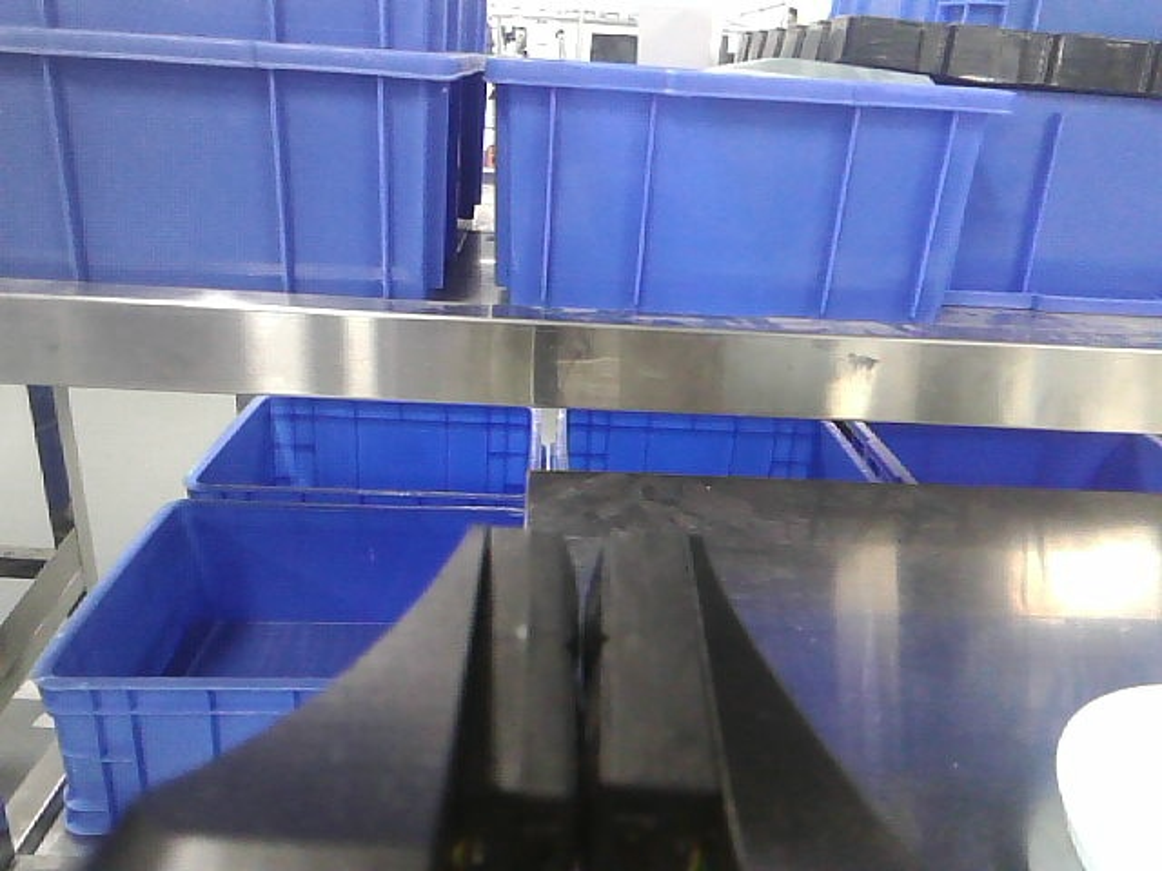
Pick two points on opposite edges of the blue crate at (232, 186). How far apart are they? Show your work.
True span ~ 15.5 cm
Opposite edges: (227, 286), (241, 42)
Span in the image = sqrt((241 - 227)**2 + (286 - 42)**2) = 244 px
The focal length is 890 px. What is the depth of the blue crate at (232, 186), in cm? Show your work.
Depth = focal length * true span / span in the image = 890 * 15.5 / 244 = 56.5 cm
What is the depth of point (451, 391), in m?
0.55
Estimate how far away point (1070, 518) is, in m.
0.64
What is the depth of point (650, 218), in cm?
60.9
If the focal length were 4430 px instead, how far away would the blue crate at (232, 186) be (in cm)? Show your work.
Depth = focal length * true span / span in the image = 4430 * 15.5 / 244 = 281.4 cm
